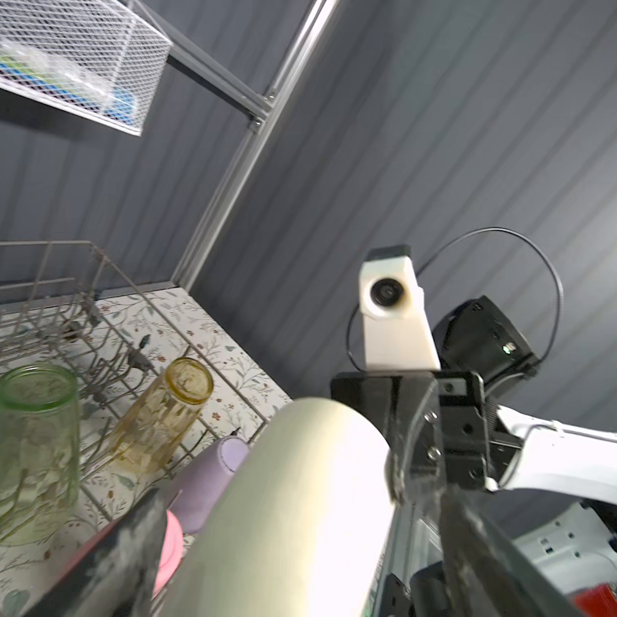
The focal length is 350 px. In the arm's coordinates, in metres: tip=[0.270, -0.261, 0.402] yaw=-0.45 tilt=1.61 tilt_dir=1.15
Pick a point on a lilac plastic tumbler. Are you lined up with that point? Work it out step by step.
Lilac plastic tumbler: at (200, 483)
Going straight down, the gripper lands at: (243, 575)
Gap right in the picture ≈ 0.030 m, after correcting for the viewing angle (in raw pixels, the point is left of the landing spot)
Gap up in the picture ≈ 0.219 m
Picture right, in the arm's axes = (cos(yaw), sin(yaw)) = (cos(-0.45), sin(-0.45)) = (0.900, -0.435)
Picture up, in the arm's axes = (-sin(yaw), cos(yaw)) = (0.435, 0.900)
Move = gap right · picture right + gap up · picture up = 0.030 · (0.900, -0.435) + 0.219 · (0.435, 0.900) = (0.122, 0.184) m
Target = tip + move = (0.270, -0.261) + (0.122, 0.184) = (0.392, -0.077) m
Length of the move = √(0.122² + 0.184²) = 0.221 m
Lined up (within 0.02 m)? 0.221 ≥ 0.02, so no
